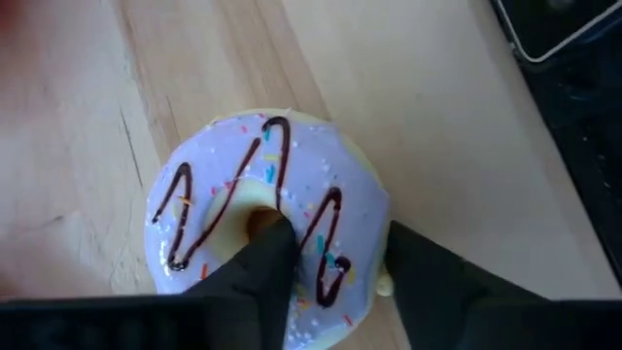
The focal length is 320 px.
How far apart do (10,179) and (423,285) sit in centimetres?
21.5

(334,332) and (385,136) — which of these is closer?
(334,332)

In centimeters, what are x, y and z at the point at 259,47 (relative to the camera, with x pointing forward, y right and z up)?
(15.3, -2.7, 6.4)

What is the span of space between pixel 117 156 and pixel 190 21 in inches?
3.07

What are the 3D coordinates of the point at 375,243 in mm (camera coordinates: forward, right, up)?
(93, 18, -19)

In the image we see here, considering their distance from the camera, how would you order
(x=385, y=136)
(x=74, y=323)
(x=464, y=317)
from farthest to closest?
(x=385, y=136) → (x=464, y=317) → (x=74, y=323)

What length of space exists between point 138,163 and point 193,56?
60 millimetres

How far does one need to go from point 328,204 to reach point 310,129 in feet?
0.078

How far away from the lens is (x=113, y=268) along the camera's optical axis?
6.08 inches

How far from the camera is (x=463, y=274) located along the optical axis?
0.069m

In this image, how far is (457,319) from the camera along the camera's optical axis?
0.207 ft

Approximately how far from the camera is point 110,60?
6.61 inches

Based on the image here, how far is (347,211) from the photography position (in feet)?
0.305

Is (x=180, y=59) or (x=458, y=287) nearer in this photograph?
(x=458, y=287)

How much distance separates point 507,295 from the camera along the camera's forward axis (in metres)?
0.061

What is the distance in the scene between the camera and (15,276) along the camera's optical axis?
0.165 m

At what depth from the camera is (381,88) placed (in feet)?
0.470

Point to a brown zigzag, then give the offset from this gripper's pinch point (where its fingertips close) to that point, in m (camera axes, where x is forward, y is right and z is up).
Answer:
[283, 156], offset (-0.014, -0.019, 0.026)
